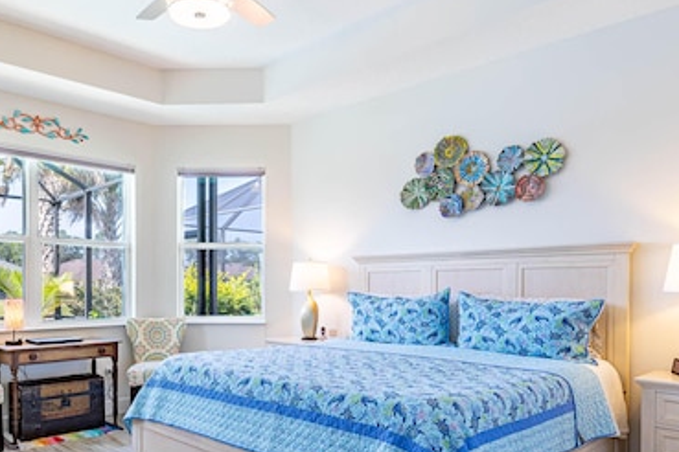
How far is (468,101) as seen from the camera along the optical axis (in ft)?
13.9

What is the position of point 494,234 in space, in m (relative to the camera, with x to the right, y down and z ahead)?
(1.08, 0.08, 4.04)

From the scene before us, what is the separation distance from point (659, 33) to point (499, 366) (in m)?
2.17

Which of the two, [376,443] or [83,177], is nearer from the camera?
[376,443]

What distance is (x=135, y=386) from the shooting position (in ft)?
14.2

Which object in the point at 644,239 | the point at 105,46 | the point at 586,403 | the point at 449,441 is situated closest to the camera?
the point at 449,441

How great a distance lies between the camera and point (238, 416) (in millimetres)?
2425

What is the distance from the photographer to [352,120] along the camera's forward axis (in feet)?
16.2

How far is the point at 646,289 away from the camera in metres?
3.41

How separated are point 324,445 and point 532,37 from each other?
114 inches

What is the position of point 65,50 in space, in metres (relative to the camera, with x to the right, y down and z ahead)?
(-2.09, -1.33, 3.98)

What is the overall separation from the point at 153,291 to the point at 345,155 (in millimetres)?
2269

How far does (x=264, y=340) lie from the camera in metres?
5.03

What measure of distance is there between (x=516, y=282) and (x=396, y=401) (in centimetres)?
209

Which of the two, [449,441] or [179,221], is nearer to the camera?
[449,441]

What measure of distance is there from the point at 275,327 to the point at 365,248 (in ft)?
4.06

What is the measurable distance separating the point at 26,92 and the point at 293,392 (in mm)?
3552

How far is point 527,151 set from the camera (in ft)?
12.9

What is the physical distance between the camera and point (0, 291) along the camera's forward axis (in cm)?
410

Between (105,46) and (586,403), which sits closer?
(586,403)

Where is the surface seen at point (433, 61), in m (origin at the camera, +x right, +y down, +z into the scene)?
(0.63, -1.14, 4.06)

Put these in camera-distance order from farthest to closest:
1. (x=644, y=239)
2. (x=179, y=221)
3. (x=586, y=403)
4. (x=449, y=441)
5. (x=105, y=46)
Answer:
(x=179, y=221) → (x=105, y=46) → (x=644, y=239) → (x=586, y=403) → (x=449, y=441)

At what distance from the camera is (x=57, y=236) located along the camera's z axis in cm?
452
